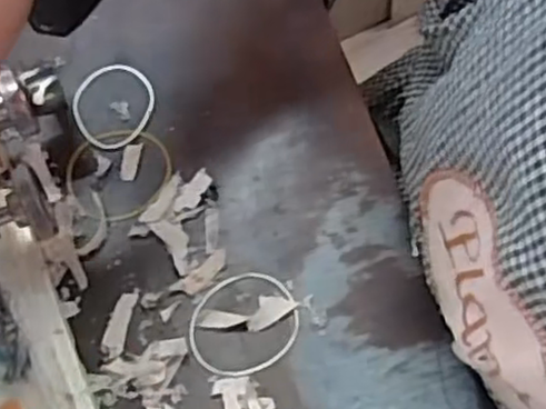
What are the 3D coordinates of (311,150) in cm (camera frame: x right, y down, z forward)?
(2.1, -2.9, 42.3)

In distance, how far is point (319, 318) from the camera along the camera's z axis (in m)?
0.39

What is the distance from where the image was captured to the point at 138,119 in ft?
1.41

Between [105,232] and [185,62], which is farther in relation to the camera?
[185,62]

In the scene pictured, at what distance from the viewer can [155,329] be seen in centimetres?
38.7

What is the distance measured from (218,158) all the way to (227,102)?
3.6 centimetres

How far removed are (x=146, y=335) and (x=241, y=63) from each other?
0.534ft

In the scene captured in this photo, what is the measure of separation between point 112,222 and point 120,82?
8.3cm

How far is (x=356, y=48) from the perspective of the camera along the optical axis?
1333mm

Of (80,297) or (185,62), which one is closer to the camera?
(80,297)

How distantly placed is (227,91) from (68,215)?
0.365ft

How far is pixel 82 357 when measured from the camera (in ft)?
1.25

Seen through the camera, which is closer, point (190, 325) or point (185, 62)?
point (190, 325)

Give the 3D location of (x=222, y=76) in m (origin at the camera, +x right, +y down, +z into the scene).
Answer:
(-0.028, -0.073, 0.443)

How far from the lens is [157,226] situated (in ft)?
1.32

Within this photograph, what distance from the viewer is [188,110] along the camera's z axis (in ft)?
1.42

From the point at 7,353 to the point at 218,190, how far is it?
0.522 ft

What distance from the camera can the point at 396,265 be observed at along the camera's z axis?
0.40 meters

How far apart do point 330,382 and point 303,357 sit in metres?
0.02

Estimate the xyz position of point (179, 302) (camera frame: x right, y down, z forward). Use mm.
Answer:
(-47, 49, 392)

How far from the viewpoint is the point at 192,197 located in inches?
16.11
